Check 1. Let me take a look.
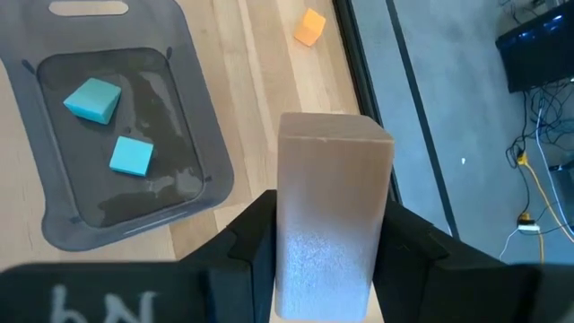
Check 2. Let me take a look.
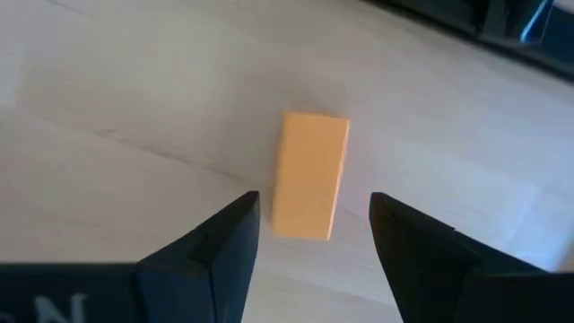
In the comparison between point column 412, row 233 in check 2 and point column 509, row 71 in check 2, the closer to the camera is point column 412, row 233 in check 2.
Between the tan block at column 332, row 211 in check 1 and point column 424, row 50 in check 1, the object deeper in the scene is point column 424, row 50 in check 1.
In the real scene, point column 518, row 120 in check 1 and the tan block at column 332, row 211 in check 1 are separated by two thousand nine hundred twenty-four millimetres, point to point.
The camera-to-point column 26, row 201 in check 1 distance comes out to two hundred fifty-four millimetres.
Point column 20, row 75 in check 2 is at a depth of one hundred thirty-three millimetres.
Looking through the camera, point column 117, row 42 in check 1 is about three hundred millimetres away.
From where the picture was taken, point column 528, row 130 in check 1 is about two thousand three hundred sixty-seven millimetres away.
